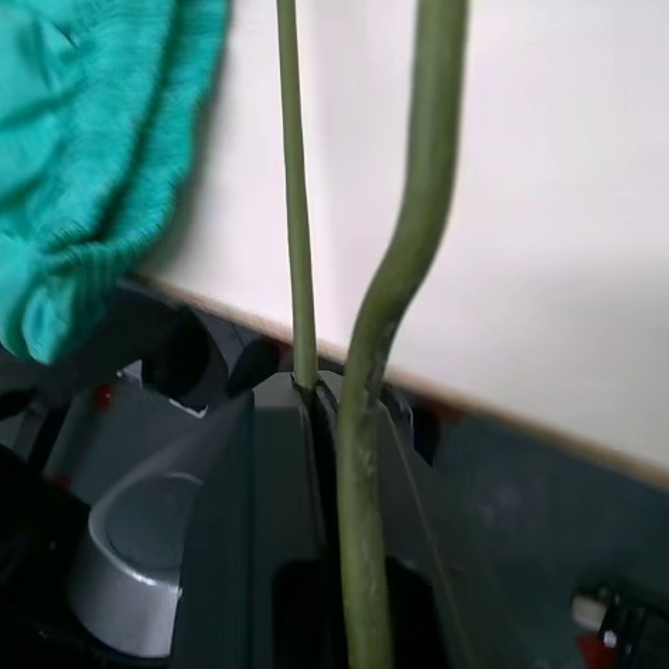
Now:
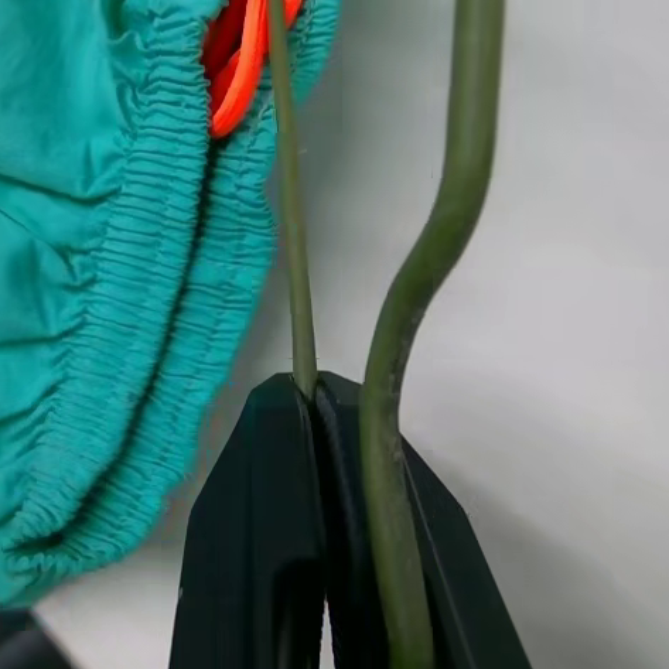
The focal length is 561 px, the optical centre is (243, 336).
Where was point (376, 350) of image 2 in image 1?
on the gripper
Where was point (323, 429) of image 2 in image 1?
on the gripper
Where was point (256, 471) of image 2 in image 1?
on the gripper
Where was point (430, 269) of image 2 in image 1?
on the gripper
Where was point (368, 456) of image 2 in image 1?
on the gripper
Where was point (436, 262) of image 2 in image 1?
on the gripper
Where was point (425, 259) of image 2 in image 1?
on the gripper
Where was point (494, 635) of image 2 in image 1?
on the gripper
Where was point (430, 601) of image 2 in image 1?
on the gripper
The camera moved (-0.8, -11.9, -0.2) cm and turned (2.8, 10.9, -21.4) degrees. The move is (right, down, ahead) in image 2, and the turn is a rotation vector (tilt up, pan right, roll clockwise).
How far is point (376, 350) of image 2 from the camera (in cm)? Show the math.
Match in image 1: it moves with the camera, so can't triangulate
Depth by eye: about 6.1 cm
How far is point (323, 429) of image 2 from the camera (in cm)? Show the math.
Match in image 1: it moves with the camera, so can't triangulate
Depth by eye: about 7.8 cm
